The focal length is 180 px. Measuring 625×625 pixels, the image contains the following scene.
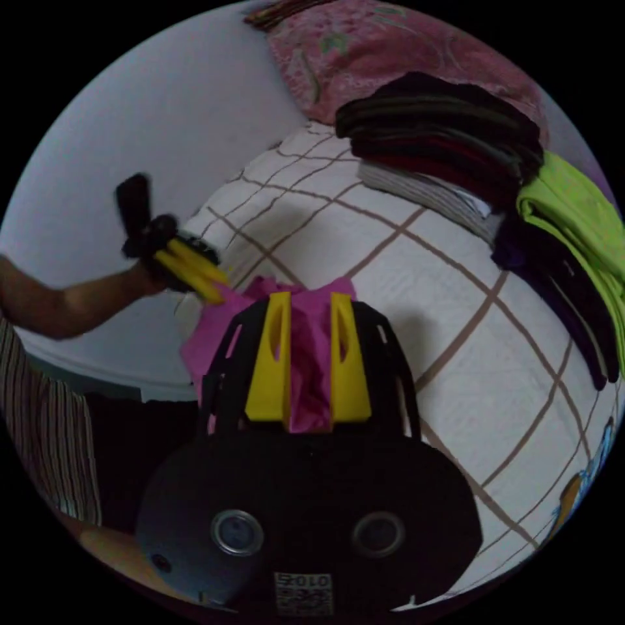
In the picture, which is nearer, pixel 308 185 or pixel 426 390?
pixel 426 390

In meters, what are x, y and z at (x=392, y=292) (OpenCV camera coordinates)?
(0.141, -0.050, 0.310)

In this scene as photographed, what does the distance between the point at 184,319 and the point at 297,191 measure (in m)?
0.60

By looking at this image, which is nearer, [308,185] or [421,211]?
[421,211]

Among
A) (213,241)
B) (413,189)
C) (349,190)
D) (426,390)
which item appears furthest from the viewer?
(213,241)

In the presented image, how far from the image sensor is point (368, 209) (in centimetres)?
40.0

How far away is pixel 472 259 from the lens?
0.26 meters

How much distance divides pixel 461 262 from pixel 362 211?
0.26 meters

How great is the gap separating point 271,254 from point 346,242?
0.675 feet

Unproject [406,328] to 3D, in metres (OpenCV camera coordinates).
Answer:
(0.152, 0.013, 0.281)

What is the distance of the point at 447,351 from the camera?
0.24m

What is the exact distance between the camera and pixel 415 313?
282 mm

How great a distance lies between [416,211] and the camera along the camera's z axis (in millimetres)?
345

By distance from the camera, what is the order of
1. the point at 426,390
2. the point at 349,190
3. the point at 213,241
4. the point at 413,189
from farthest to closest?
the point at 213,241
the point at 349,190
the point at 413,189
the point at 426,390

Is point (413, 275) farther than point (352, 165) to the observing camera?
No

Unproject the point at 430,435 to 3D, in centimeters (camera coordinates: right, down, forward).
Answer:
(17.5, 17.4, 21.1)

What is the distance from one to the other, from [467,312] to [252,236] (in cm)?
60.2

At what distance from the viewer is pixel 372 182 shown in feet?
1.28

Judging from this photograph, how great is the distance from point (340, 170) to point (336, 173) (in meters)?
0.02

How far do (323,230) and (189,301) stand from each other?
1.706 feet

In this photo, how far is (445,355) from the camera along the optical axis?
24.2 centimetres

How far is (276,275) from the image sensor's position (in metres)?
0.43

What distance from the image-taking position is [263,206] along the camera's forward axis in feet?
1.94
